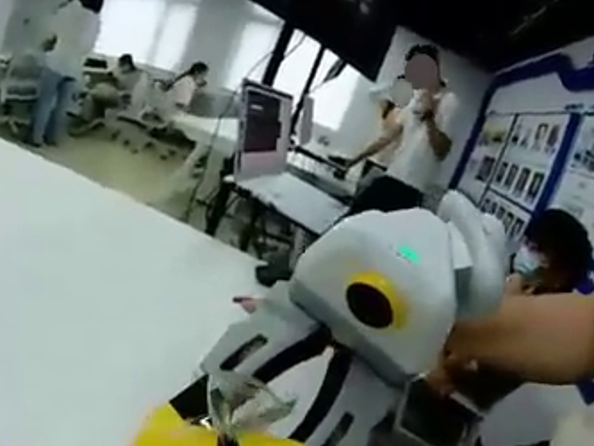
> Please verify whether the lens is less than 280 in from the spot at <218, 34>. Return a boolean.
True
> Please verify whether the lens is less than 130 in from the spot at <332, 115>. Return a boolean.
False
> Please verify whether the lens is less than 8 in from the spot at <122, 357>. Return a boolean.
False
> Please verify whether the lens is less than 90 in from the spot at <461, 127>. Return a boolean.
False
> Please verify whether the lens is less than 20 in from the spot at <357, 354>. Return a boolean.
True
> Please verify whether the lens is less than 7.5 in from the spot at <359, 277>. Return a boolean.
True
